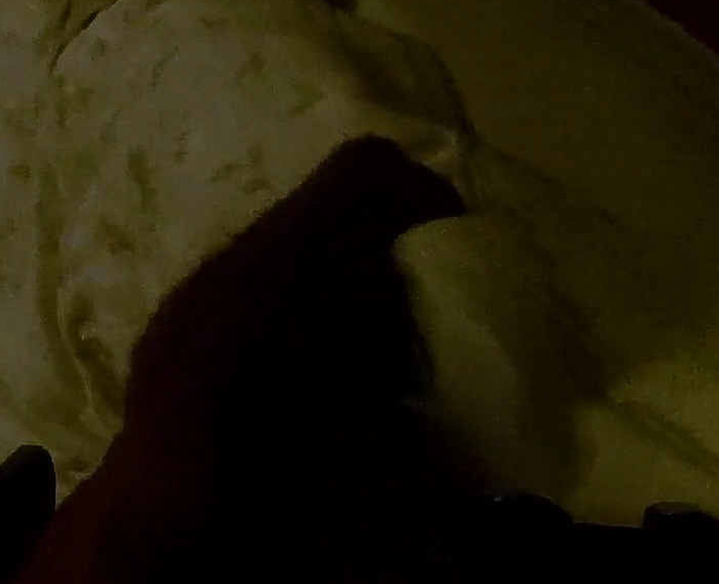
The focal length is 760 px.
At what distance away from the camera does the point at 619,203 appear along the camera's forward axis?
0.39 m

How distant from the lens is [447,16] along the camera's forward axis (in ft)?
1.72

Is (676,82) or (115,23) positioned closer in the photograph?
(676,82)

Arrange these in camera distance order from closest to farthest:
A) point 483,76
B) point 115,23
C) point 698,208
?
point 698,208 < point 483,76 < point 115,23

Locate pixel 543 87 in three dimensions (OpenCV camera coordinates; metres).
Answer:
(0.117, -0.124, 0.458)

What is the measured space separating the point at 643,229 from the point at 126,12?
0.54m

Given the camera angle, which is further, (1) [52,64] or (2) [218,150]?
(1) [52,64]

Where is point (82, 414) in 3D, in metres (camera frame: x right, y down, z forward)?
(-0.185, 0.085, 0.495)

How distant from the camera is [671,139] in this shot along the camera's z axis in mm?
400

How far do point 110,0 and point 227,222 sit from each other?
44.4cm

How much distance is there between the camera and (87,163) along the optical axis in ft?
1.80

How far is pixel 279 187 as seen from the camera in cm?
39.7

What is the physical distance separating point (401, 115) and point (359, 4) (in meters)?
0.23

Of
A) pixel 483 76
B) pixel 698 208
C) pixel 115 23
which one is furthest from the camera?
pixel 115 23

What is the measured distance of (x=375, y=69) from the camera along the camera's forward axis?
1.442 feet

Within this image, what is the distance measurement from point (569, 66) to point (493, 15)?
0.08 meters

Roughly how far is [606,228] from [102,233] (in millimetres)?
323

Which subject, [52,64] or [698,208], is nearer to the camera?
[698,208]

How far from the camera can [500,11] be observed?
1.664 feet

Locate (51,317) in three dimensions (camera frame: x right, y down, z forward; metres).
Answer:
(-0.224, 0.019, 0.534)

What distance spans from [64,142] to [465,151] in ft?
1.33

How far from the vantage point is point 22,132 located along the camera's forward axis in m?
0.78

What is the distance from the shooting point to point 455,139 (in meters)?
0.38
